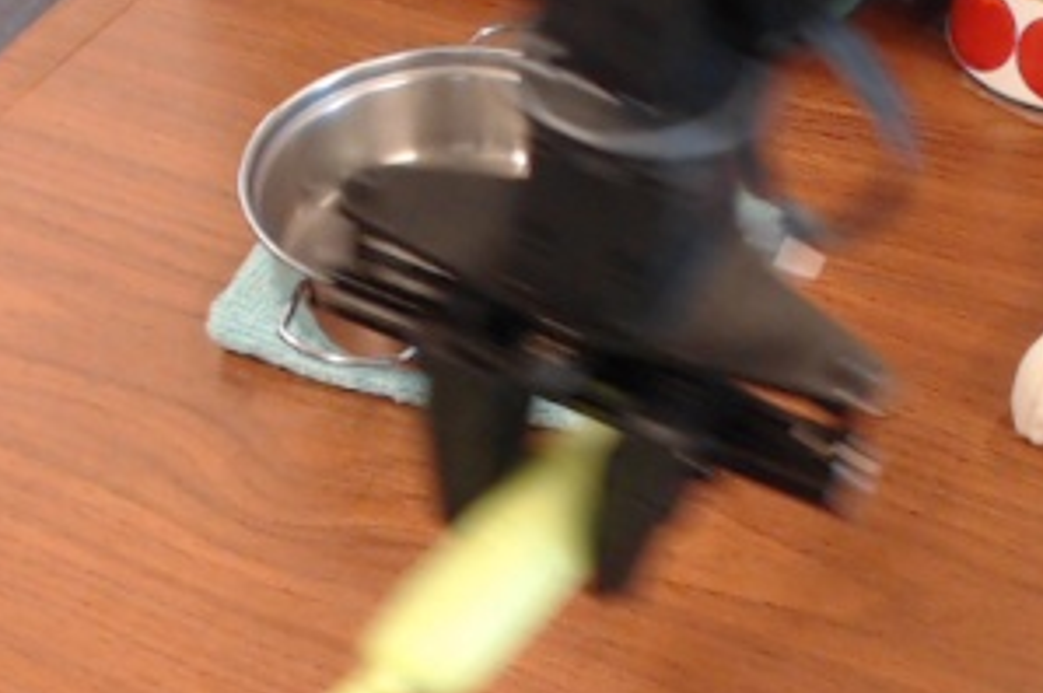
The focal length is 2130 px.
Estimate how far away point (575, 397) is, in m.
0.376
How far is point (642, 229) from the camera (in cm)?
33.5
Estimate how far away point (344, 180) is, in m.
0.369
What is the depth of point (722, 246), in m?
0.369
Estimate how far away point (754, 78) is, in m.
0.328
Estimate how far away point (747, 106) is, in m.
0.323
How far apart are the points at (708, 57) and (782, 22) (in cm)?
1.2
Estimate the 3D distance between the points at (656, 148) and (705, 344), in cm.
4.7
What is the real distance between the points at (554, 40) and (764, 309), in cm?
6.4
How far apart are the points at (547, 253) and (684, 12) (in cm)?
5.8
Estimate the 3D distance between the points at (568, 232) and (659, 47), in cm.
4.4
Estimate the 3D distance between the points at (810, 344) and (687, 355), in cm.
2.1
